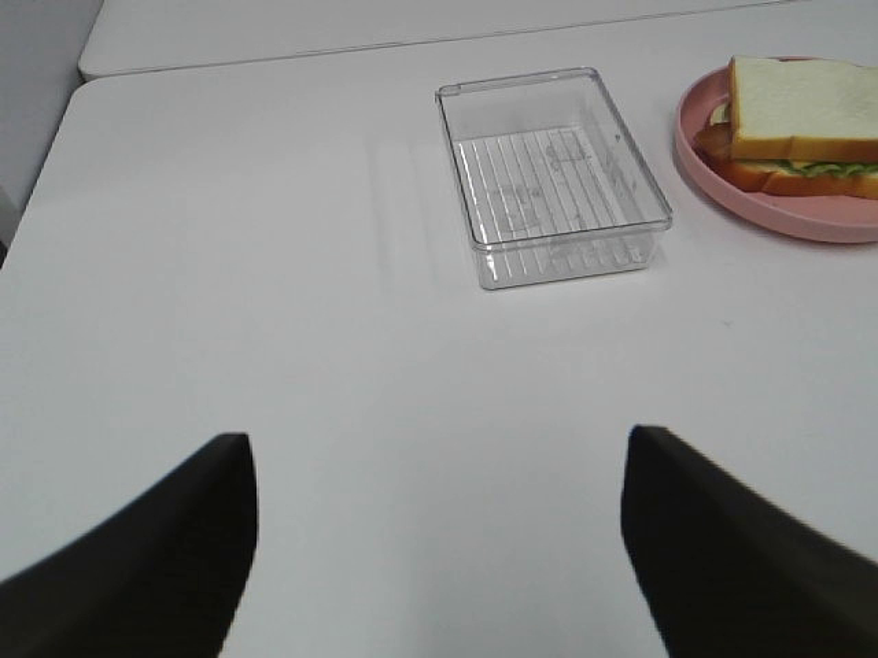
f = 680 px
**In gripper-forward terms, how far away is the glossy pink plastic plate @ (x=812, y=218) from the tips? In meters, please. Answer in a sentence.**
Ignoring sideways offset, the glossy pink plastic plate @ (x=812, y=218) is ahead of the fingertips along the gripper's pointing direction by 0.352 m.

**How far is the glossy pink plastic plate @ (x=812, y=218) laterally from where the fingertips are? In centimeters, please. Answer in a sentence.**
With respect to the gripper tips, the lateral displacement of the glossy pink plastic plate @ (x=812, y=218) is 26.3 cm to the right.

